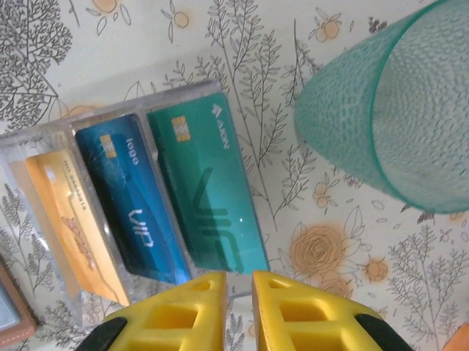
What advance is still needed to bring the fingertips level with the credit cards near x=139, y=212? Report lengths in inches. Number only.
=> 2.0
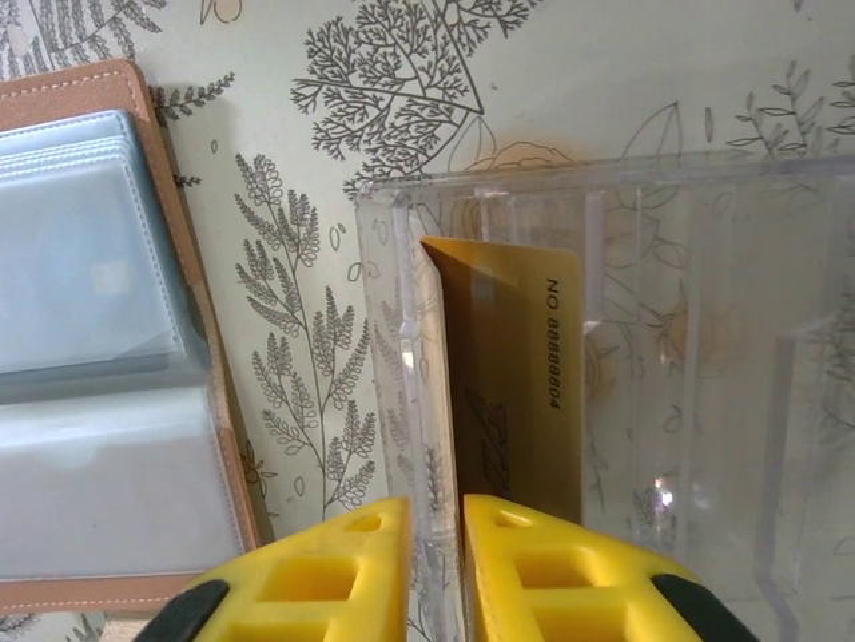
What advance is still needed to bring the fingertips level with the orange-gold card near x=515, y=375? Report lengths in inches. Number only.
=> 0.6
